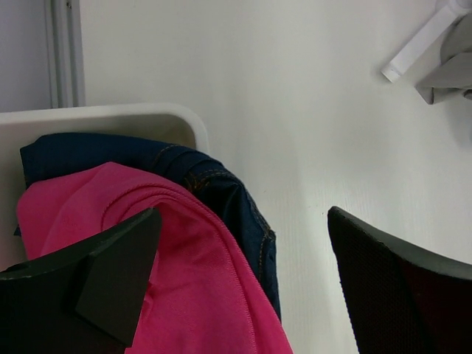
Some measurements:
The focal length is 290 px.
The white plastic bin located at x=110, y=114 is positioned to the gripper's left.
The depth of the white plastic bin located at x=110, y=114 is 28.4 centimetres.
